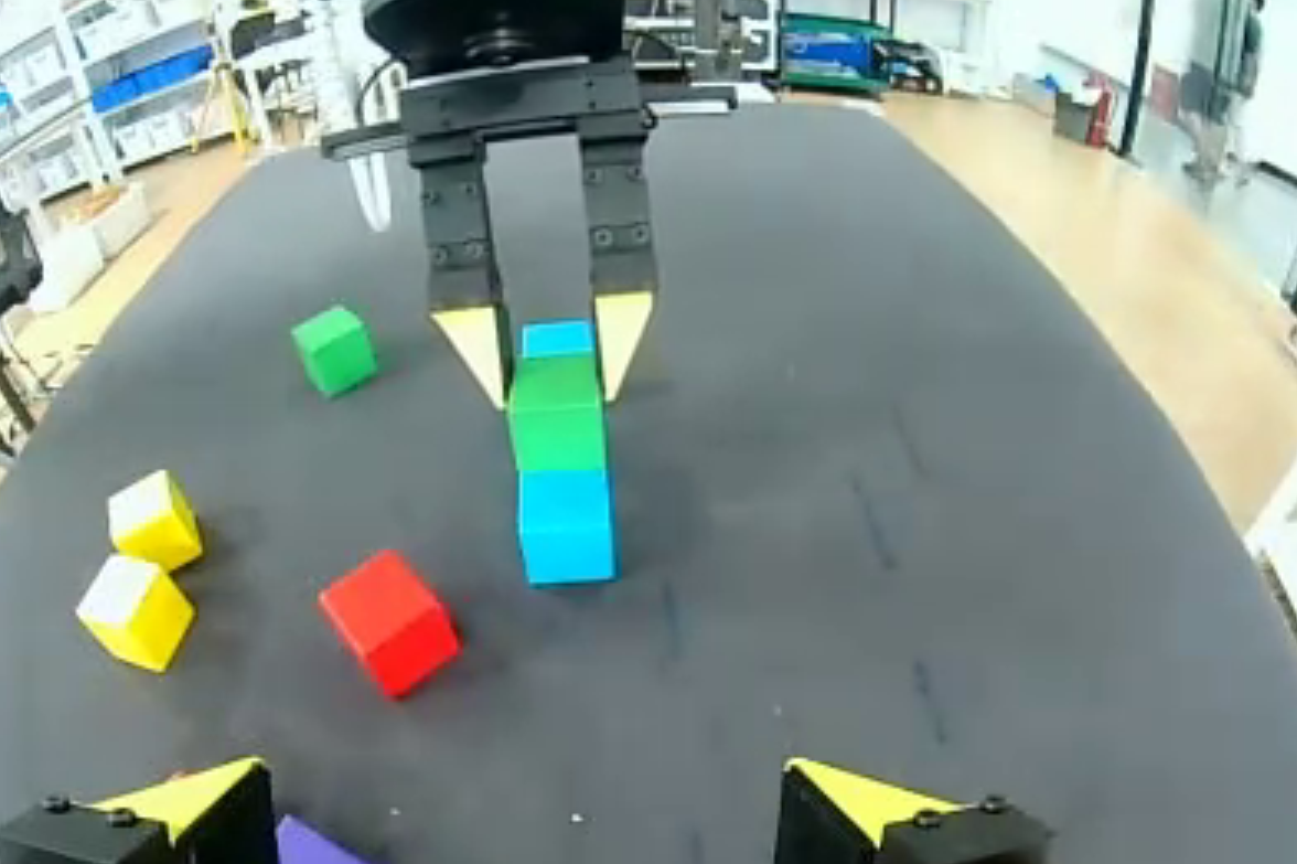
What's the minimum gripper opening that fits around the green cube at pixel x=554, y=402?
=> The green cube at pixel x=554, y=402 is approximately 2.8 centimetres in width.
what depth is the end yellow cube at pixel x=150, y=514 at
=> From the lens, the end yellow cube at pixel x=150, y=514 is about 25.1 centimetres away.
